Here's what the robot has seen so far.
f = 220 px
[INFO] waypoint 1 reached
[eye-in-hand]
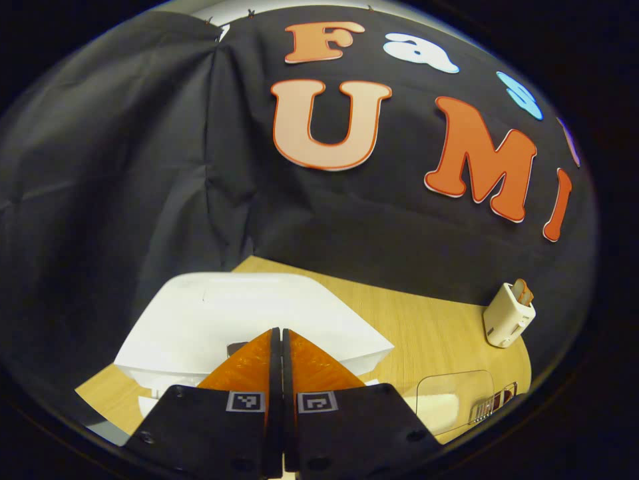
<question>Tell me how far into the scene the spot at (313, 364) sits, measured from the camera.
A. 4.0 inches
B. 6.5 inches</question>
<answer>A</answer>
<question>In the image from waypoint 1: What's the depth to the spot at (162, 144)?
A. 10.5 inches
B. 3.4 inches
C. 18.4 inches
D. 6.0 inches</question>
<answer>C</answer>
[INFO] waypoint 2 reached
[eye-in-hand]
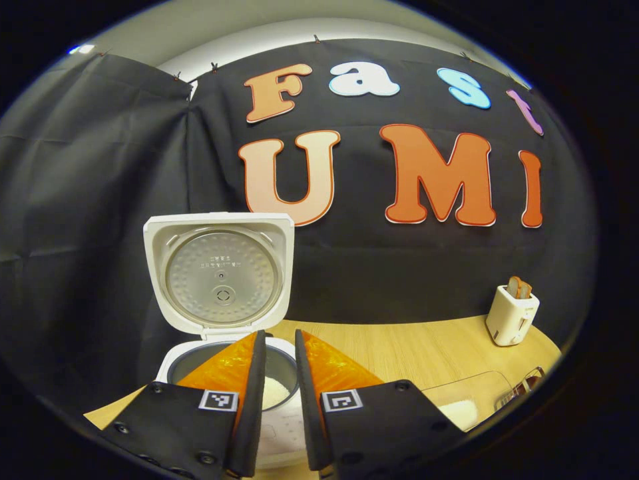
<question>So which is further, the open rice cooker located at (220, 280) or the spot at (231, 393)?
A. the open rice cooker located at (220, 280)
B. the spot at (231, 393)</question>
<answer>A</answer>
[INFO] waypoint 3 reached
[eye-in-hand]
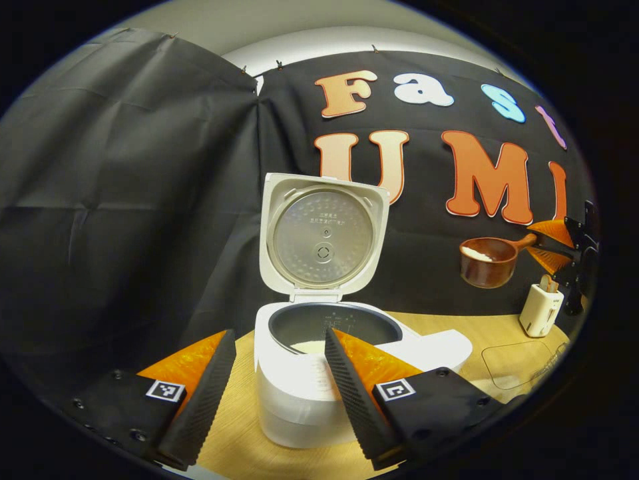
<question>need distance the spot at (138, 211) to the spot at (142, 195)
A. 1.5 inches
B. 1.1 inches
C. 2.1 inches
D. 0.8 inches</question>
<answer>C</answer>
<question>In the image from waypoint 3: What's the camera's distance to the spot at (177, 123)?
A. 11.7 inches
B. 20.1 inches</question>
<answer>B</answer>
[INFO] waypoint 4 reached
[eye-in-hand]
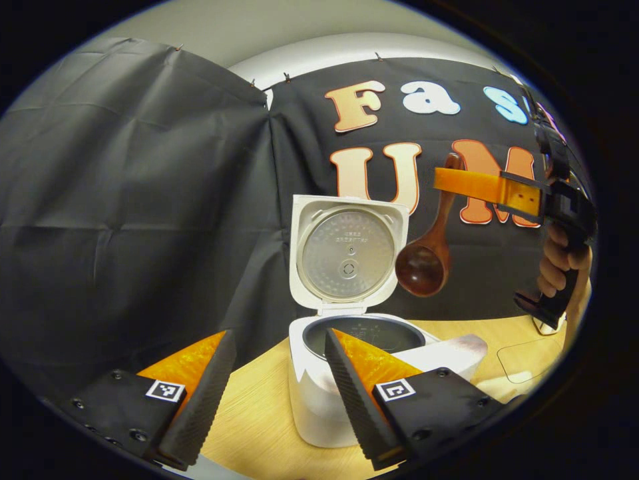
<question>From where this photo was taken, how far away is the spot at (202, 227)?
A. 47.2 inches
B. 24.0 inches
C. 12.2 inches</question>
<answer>B</answer>
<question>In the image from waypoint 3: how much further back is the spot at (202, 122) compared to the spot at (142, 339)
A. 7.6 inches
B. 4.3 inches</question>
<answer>A</answer>
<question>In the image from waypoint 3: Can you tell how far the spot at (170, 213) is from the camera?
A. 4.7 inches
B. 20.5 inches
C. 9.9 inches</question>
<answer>B</answer>
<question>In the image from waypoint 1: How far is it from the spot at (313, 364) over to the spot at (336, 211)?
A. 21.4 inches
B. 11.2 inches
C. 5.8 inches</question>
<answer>A</answer>
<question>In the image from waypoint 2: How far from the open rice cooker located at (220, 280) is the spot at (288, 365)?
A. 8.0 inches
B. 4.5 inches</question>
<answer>A</answer>
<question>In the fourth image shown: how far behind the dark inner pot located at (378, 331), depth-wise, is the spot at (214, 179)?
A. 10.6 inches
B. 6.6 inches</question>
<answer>A</answer>
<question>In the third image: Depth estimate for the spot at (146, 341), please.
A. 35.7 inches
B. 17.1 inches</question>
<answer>B</answer>
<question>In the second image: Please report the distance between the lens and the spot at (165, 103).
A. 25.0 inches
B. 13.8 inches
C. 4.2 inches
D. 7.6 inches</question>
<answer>A</answer>
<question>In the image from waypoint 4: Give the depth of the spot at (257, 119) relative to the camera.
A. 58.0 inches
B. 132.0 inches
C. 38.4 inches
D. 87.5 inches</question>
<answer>C</answer>
